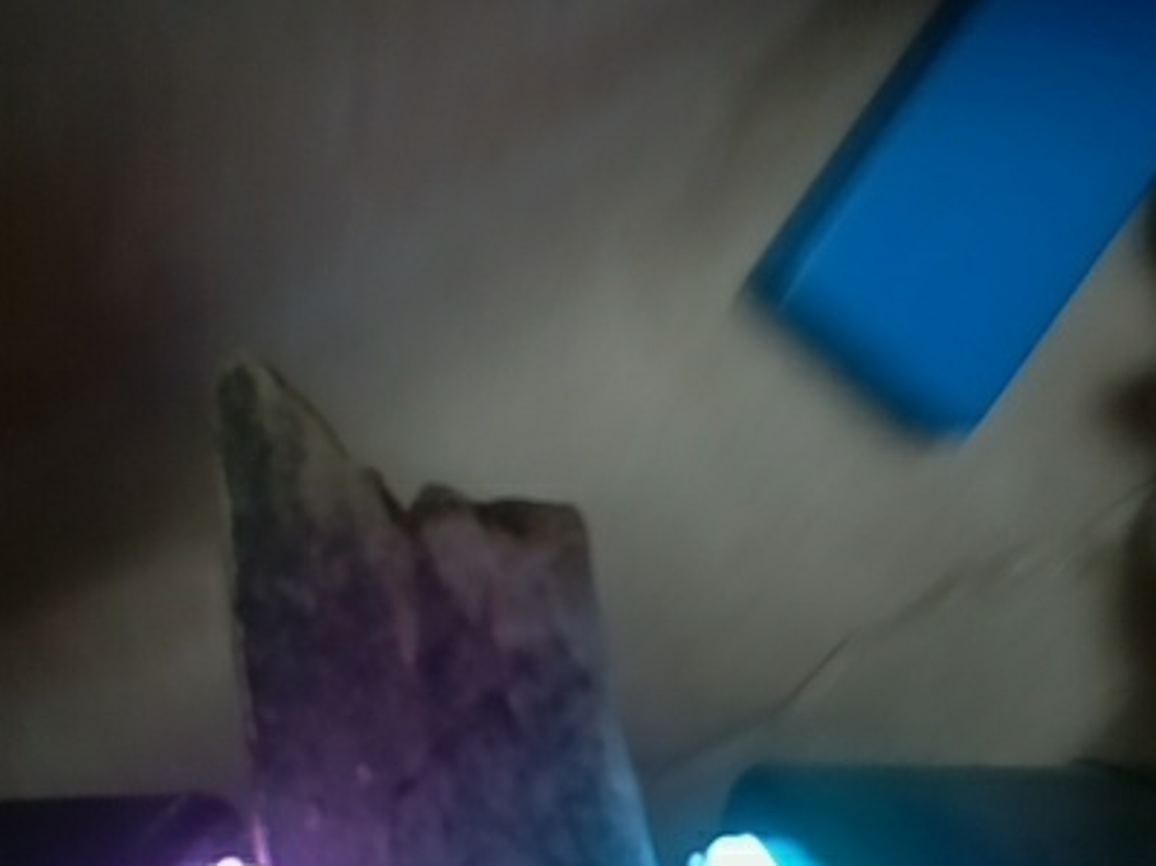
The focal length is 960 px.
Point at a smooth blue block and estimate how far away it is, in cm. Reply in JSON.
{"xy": [1027, 123], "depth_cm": 9.9}
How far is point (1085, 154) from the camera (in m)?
0.10
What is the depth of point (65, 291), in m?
0.09
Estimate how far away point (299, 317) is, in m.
0.10
